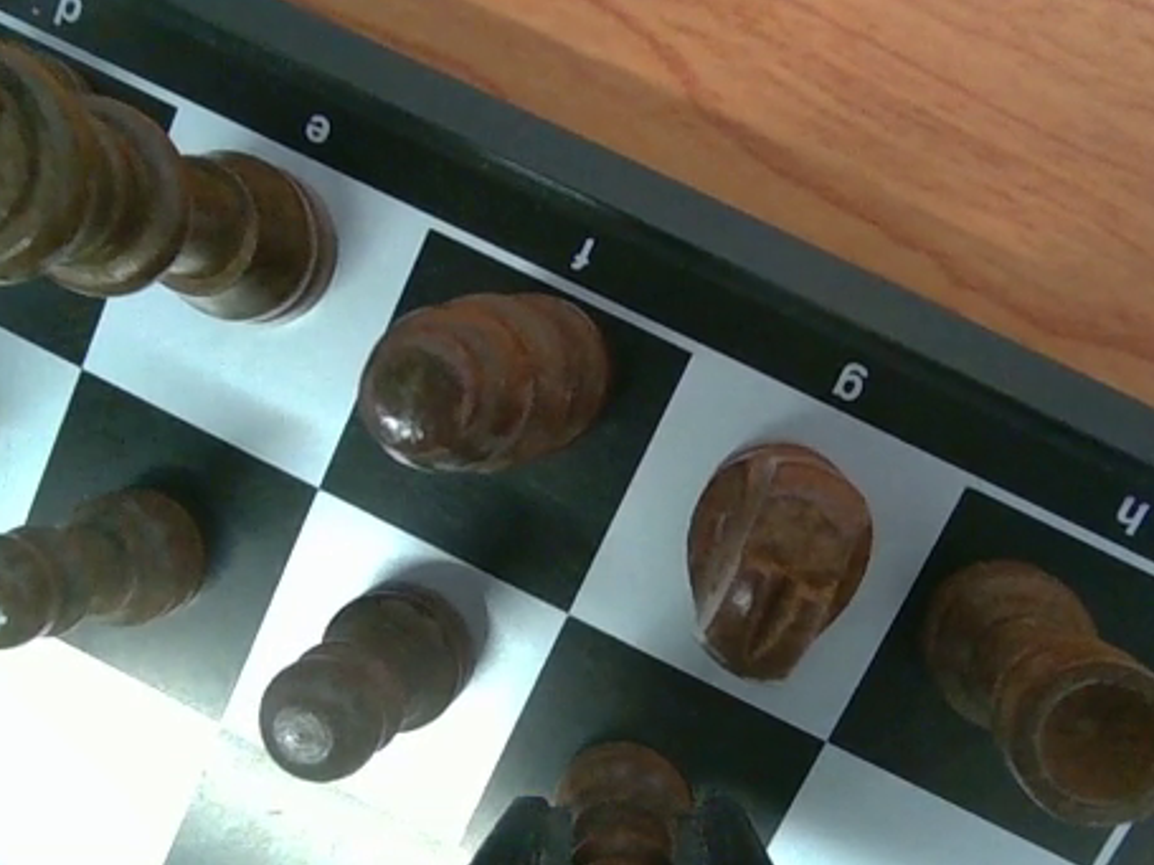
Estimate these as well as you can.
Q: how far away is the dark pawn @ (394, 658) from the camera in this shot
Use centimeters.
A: Around 9.8 centimeters.
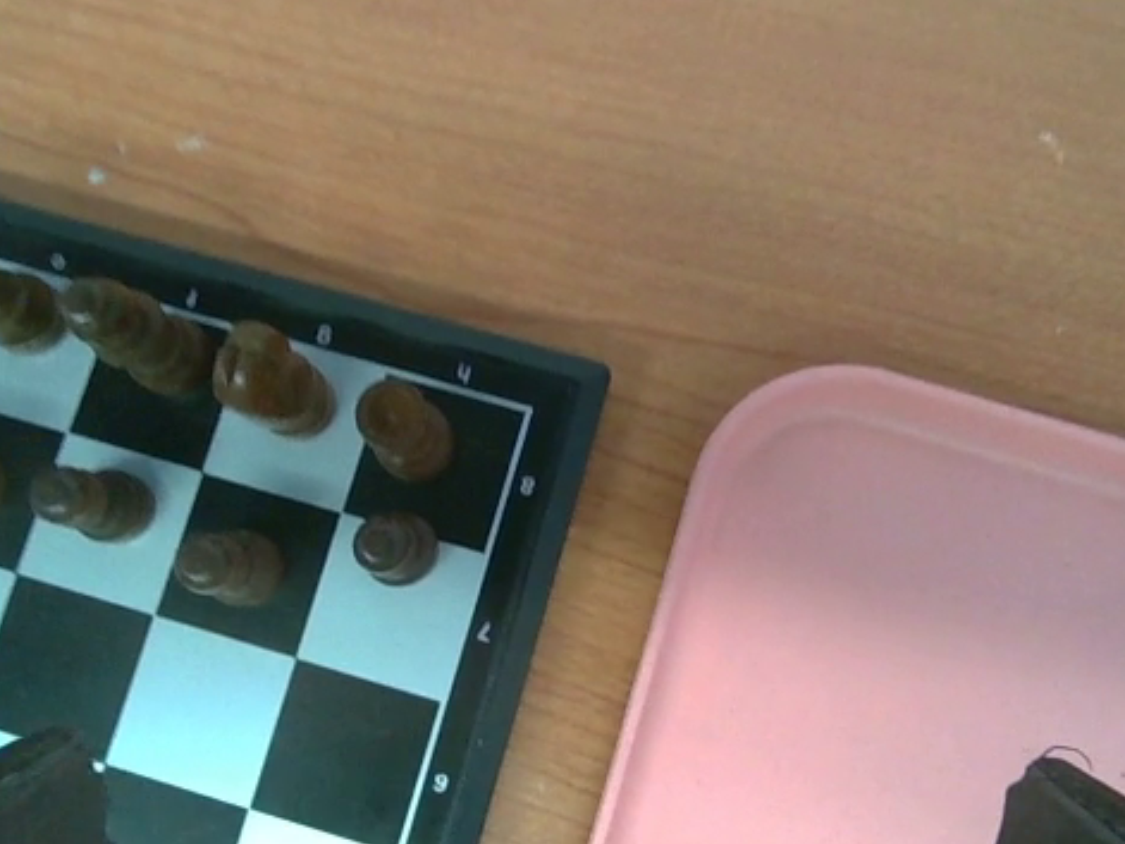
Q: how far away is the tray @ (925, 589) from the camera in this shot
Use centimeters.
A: Around 20.7 centimeters.
